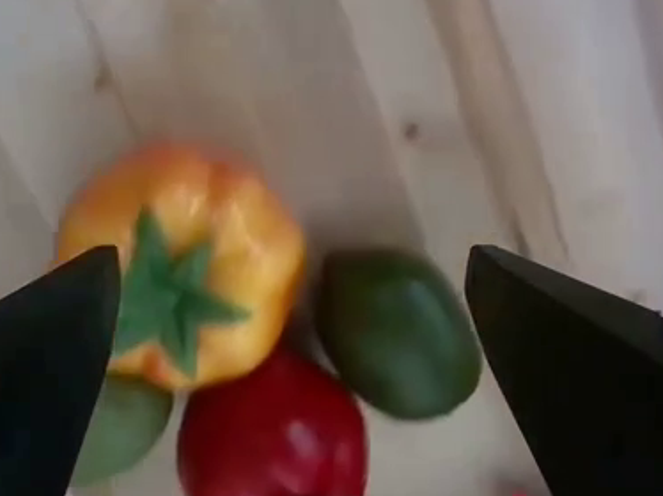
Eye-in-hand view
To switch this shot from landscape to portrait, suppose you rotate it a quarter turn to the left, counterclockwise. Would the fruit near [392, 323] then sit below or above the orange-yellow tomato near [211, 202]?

above

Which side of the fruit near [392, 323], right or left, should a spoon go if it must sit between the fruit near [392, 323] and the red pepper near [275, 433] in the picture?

left

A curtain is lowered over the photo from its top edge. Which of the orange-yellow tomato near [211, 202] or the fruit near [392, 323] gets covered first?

the orange-yellow tomato

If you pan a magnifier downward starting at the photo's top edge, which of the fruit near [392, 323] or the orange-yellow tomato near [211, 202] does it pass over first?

the orange-yellow tomato

